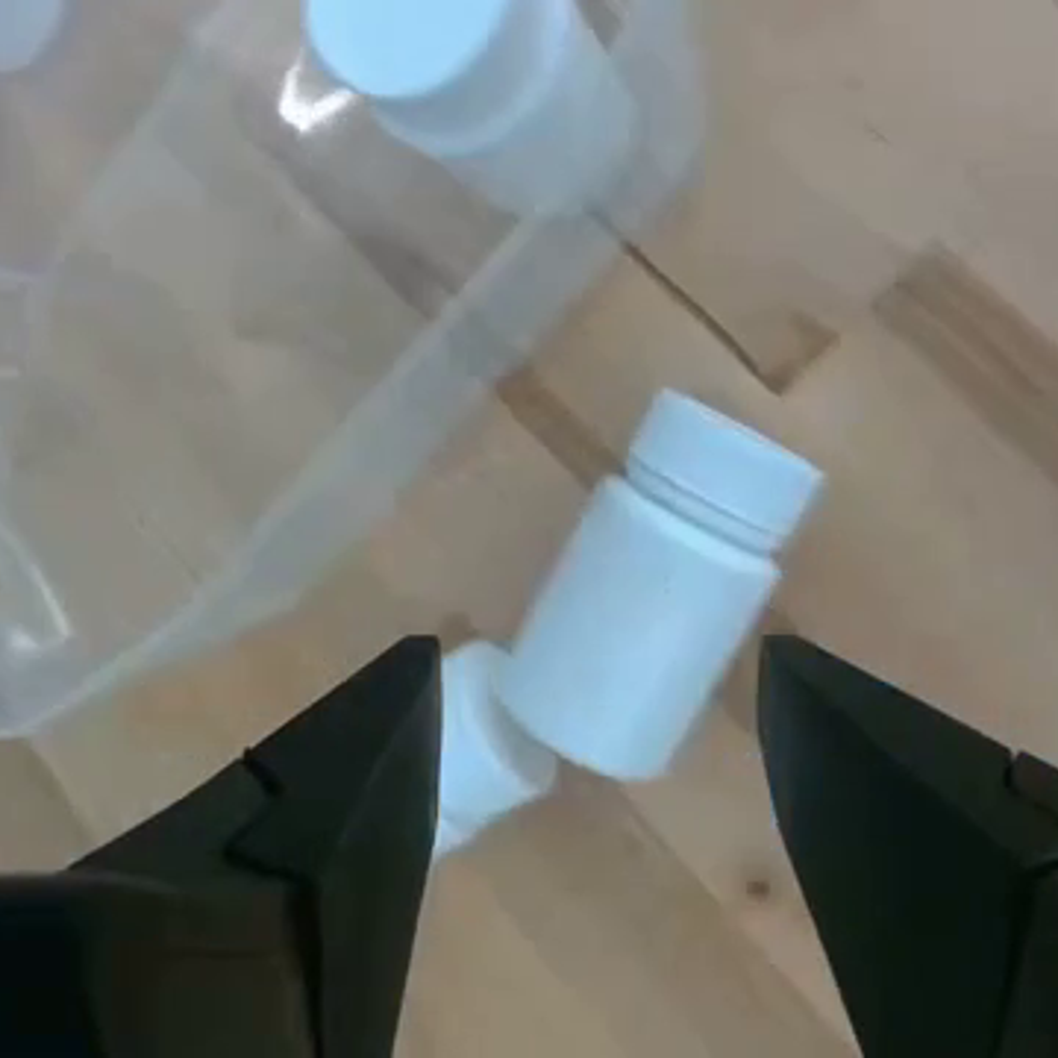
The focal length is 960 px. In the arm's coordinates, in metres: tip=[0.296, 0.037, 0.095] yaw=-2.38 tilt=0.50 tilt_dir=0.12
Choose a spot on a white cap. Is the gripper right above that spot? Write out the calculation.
White cap: pixel (706, 468)
Going straight down, the gripper lands at: (747, 598)
Offset right in the picture ≈ -0.008 m
Offset up in the picture ≈ 0.024 m
Picture right, in the arm's axes = (cos(yaw), sin(yaw)) = (cos(-2.38), sin(-2.38)) = (-0.724, -0.690)
Picture up, in the arm's axes = (-sin(yaw), cos(yaw)) = (0.690, -0.724)
Move = offset right × picture right + offset up × picture up = -0.008 × (-0.724, -0.690) + 0.024 × (0.690, -0.724) = (0.022, -0.012) m
Target = tip + move = (0.296, 0.037) + (0.022, -0.012) = (0.318, 0.025) m
Distance to move = √(0.022² + (-0.012)²) = 0.025 m
Lined up (within 0.02 m)? 0.025 ≥ 0.02, so no
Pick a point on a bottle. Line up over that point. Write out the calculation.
Bottle: pixel (486, 77)
Going straight down, the gripper lands at: (747, 598)
Offset right in the picture ≈ -0.035 m
Offset up in the picture ≈ 0.085 m
Picture right, in the arm's axes = (cos(yaw), sin(yaw)) = (cos(-2.38), sin(-2.38)) = (-0.724, -0.690)
Picture up, in the arm's axes = (-sin(yaw), cos(yaw)) = (0.690, -0.724)
Move = offset right × picture right + offset up × picture up = -0.035 × (-0.724, -0.690) + 0.085 × (0.690, -0.724) = (0.084, -0.037) m
Target = tip + move = (0.296, 0.037) + (0.084, -0.037) = (0.380, 0.000) m
Distance to move = √(0.084² + (-0.037)²) = 0.092 m
Lined up before the move (within 0.02 m)? 0.092 ≥ 0.02, so no
